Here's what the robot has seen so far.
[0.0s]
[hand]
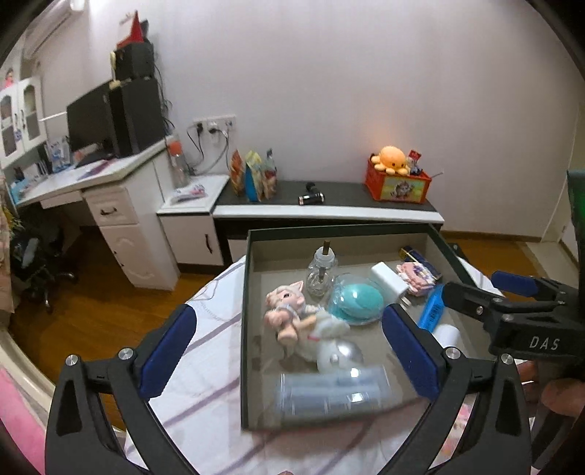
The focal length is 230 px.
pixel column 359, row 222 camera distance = 99.5 cm
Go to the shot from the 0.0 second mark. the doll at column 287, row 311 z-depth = 20.6 cm
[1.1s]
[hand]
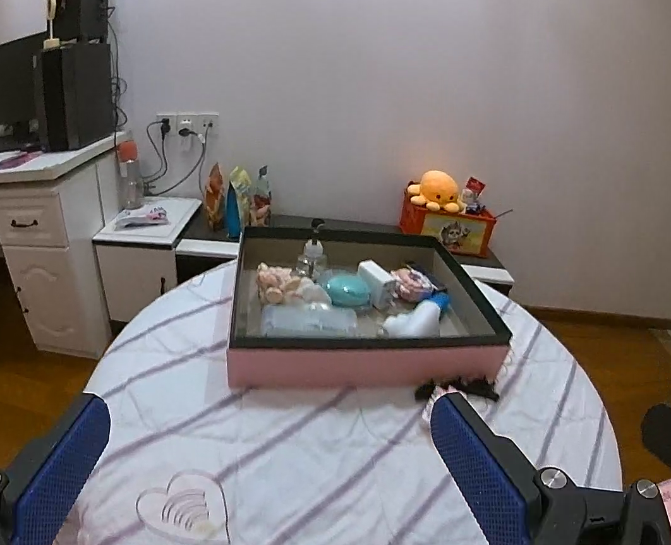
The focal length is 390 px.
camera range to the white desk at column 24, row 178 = 83.6 cm
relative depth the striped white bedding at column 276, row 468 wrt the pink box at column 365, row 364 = -7.8 cm
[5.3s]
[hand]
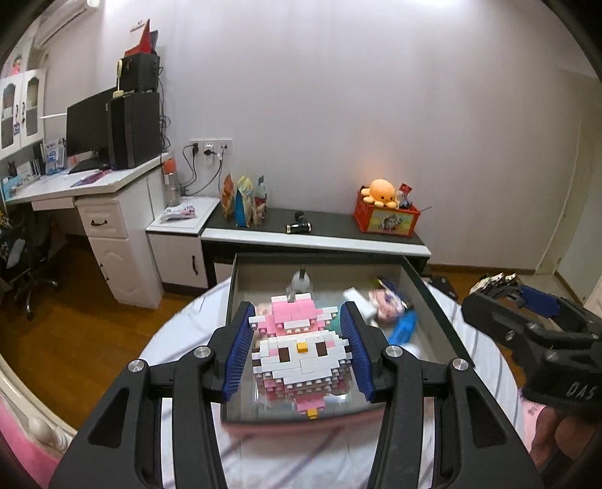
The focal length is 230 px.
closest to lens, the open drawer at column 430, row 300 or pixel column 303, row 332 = pixel column 303, row 332
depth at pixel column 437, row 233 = 145.3 cm
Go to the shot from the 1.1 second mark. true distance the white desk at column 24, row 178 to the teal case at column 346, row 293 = 102.2 cm
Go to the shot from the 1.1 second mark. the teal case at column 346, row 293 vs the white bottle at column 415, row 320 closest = the white bottle
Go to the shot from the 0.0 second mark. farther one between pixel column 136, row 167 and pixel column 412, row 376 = pixel column 136, row 167
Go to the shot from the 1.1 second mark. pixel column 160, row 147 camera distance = 135.1 cm
